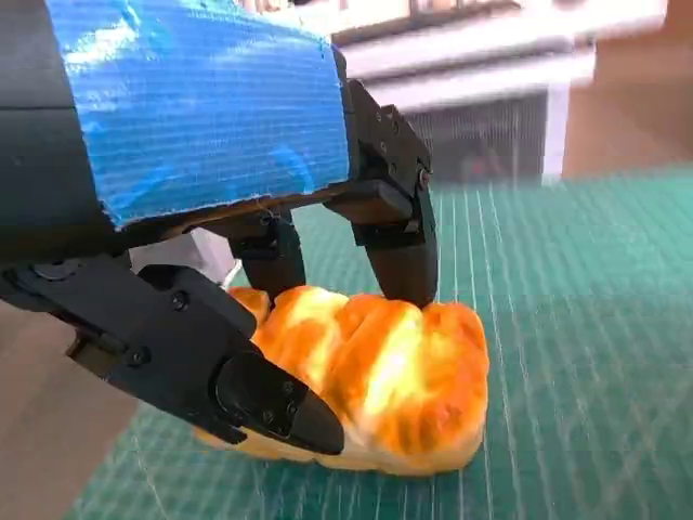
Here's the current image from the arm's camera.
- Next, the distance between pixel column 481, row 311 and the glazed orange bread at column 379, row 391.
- Around 0.108 m
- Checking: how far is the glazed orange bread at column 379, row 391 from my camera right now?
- Around 0.133 m
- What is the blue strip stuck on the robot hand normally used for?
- Taping or masking things
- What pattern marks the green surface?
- A grid of thin pale lines
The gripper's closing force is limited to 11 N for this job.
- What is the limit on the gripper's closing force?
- 11 N
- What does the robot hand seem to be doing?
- Grasping a bread-like item
